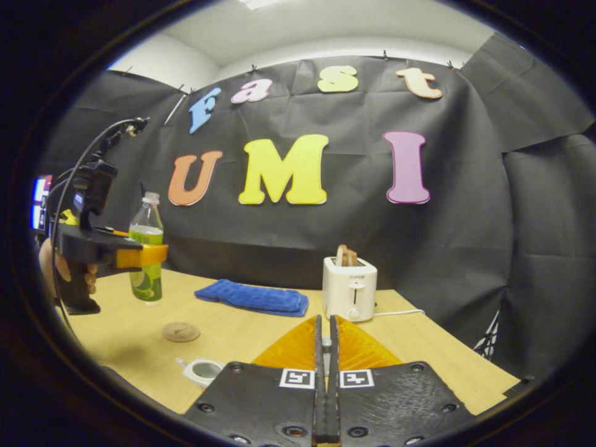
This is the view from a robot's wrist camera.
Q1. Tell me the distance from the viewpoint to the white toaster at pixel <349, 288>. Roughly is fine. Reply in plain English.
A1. 0.43 meters from the camera.

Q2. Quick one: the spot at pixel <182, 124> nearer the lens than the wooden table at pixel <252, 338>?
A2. No

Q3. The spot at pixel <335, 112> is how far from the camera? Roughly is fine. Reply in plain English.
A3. 0.71 meters.

